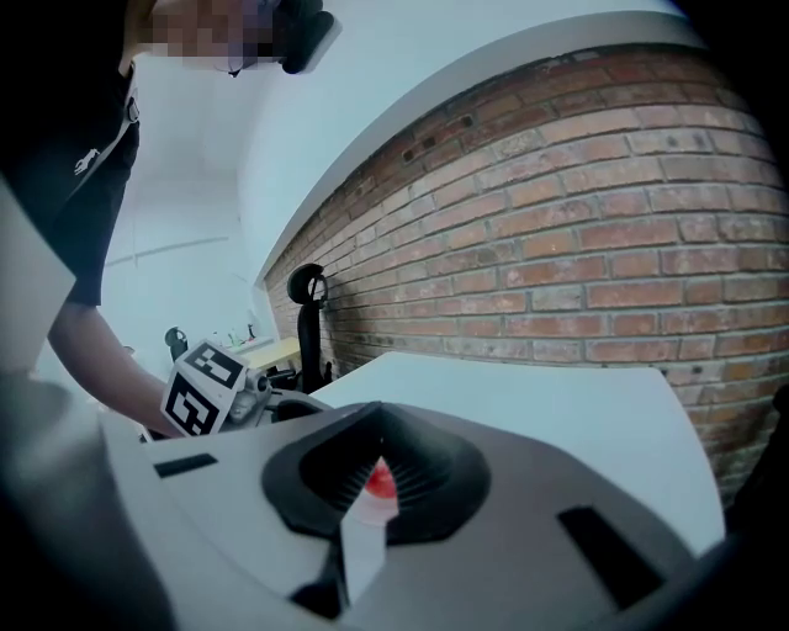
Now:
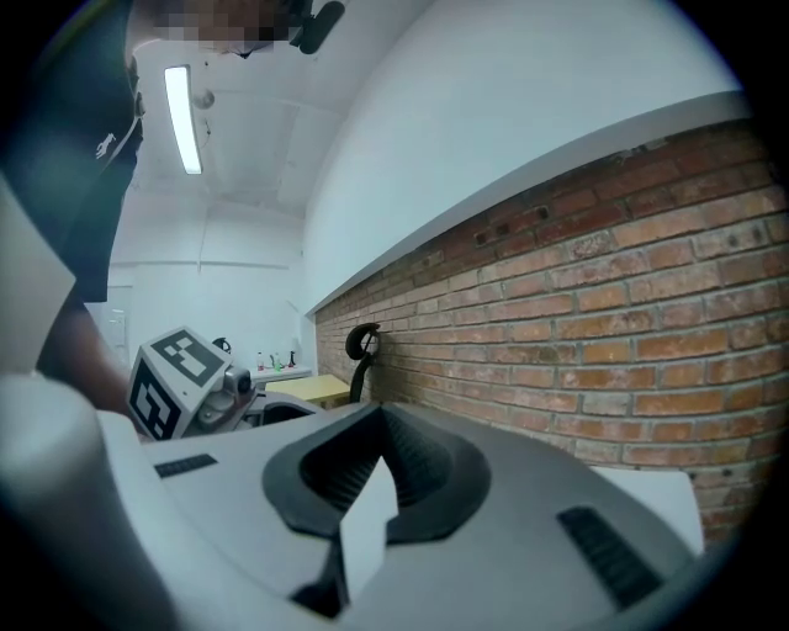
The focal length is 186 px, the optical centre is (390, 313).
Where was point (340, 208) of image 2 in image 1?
[270, 158]
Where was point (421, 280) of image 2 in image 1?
[356, 211]
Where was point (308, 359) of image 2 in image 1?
[267, 328]
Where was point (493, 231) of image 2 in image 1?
[420, 145]
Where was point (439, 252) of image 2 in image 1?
[370, 178]
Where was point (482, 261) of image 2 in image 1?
[412, 177]
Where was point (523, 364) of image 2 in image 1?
[463, 271]
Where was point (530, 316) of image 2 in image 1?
[464, 221]
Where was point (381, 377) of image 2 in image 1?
[336, 323]
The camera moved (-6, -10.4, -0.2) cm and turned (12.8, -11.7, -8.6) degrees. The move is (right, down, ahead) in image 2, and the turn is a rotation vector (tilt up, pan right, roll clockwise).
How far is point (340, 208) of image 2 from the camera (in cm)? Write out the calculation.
Match in image 1: (270, 158)
Lens distortion: too large to triangulate
Estimated depth ≈ 113.1 cm
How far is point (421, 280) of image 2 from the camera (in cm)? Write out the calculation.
Match in image 1: (356, 211)
Lens distortion: too large to triangulate
Estimated depth ≈ 71.9 cm
